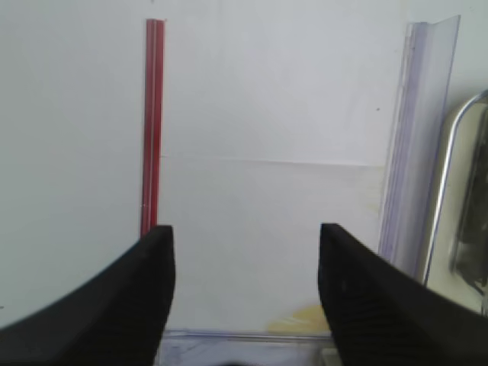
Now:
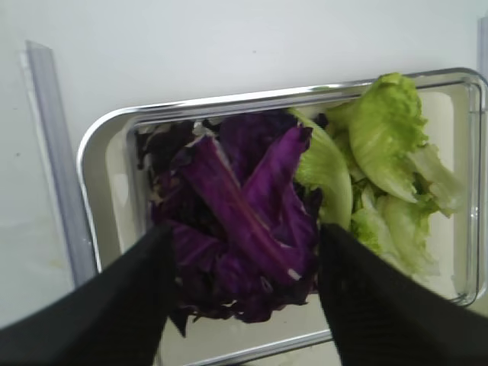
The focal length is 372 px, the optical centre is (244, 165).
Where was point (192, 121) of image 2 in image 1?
out of view
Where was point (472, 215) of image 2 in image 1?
out of view
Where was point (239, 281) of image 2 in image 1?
out of view
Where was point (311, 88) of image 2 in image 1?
out of view
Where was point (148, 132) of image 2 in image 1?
out of view
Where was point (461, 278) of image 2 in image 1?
out of view
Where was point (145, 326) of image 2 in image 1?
on the gripper
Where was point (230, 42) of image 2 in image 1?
out of view
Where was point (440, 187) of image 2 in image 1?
out of view
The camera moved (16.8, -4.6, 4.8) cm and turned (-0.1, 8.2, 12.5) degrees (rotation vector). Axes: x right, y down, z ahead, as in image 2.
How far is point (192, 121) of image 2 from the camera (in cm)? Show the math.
Match in image 1: out of view, so can't triangulate
Depth ≈ 18.5 cm
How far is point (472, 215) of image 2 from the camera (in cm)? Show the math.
Match in image 1: out of view, so can't triangulate
Depth ≈ 27.4 cm
